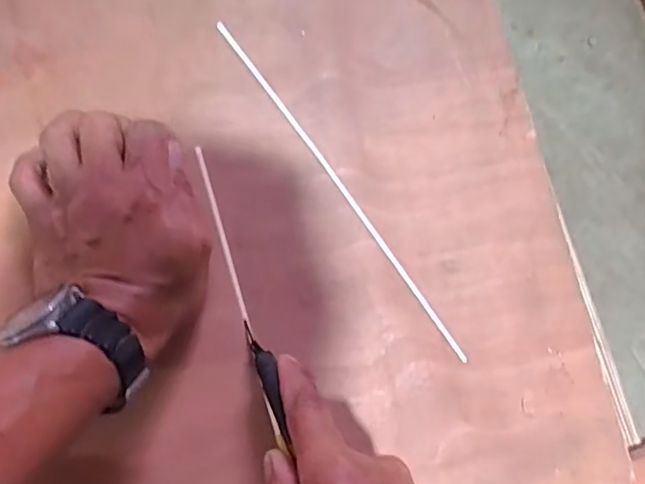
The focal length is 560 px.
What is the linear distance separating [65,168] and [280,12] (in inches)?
7.27

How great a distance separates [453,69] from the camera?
1.327ft

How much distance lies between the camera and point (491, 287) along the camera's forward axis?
1.274 feet

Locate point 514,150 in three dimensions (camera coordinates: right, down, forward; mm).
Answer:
(138, -65, 402)

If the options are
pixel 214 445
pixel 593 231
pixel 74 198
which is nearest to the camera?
pixel 74 198

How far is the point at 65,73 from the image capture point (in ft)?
1.220

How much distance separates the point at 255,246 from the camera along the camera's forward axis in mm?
373

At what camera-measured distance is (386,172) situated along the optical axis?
0.392 metres

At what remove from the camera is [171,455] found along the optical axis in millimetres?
340

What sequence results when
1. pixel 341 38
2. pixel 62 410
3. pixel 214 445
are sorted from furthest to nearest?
pixel 341 38
pixel 214 445
pixel 62 410

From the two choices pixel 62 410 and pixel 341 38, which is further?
pixel 341 38

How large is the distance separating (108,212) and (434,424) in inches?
9.65

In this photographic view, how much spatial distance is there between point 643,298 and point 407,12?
444mm

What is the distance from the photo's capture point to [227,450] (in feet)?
1.132

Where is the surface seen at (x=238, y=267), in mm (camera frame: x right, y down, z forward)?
(-56, 17, 372)

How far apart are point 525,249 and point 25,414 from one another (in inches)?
12.50

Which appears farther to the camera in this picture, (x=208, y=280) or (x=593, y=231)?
(x=593, y=231)

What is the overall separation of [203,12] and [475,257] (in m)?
0.253

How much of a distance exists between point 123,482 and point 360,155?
25.6 cm

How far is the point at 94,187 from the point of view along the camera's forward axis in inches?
12.03

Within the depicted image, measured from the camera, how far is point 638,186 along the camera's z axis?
2.088 feet

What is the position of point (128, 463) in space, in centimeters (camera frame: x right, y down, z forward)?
(-11.5, 13.2, 33.4)
